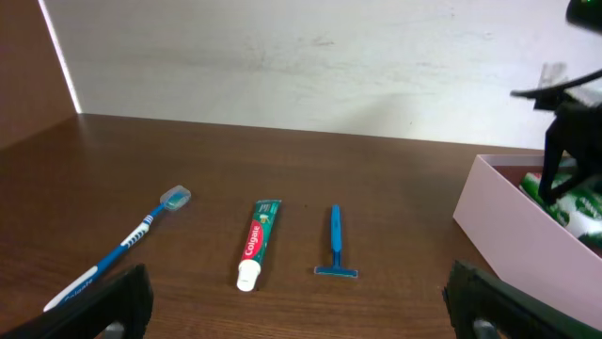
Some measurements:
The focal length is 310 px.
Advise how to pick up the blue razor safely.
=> Grip it by the handle and keep clear of the blade head.
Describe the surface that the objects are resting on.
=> The objects are resting on a dark brown, wood-look surface.
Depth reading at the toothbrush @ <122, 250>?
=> 12.4 in.
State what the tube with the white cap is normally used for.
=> Cleaning teeth
